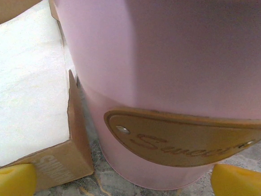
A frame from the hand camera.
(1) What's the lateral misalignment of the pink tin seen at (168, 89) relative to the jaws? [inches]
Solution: 0.5 in right
